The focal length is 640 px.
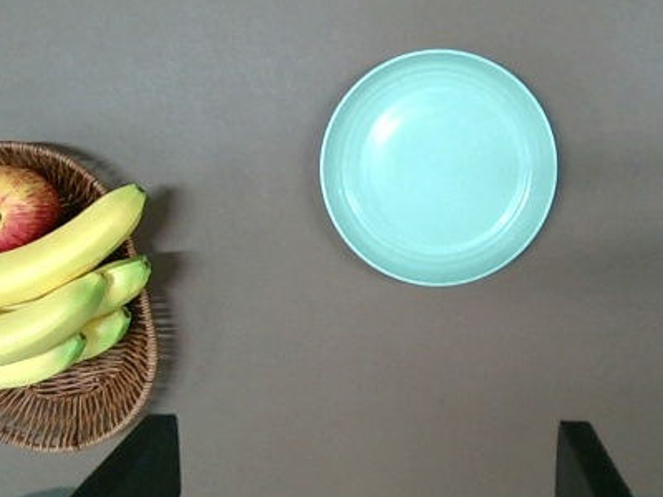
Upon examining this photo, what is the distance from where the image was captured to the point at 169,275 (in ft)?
1.99

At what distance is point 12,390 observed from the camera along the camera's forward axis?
63.6 centimetres

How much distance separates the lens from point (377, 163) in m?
0.55

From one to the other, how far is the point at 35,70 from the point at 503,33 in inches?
15.99

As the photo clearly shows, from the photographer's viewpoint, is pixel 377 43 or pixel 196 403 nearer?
pixel 377 43

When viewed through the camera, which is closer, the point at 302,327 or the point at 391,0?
the point at 391,0

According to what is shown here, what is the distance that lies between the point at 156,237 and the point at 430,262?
0.25 metres

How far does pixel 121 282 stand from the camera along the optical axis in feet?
1.79

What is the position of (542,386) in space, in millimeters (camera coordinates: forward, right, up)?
(578, 194, -127)

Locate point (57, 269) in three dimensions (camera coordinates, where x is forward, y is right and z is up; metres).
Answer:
(0.527, -0.210, -0.015)

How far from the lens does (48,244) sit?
0.53m

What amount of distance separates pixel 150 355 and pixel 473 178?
32.2 cm

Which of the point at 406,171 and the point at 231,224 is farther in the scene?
the point at 231,224

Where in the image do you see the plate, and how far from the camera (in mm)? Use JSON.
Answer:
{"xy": [438, 166], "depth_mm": 546}

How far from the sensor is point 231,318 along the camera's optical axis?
1.991 feet

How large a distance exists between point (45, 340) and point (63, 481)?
212 millimetres

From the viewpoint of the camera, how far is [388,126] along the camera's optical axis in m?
0.55

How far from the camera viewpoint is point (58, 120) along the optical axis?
590 millimetres
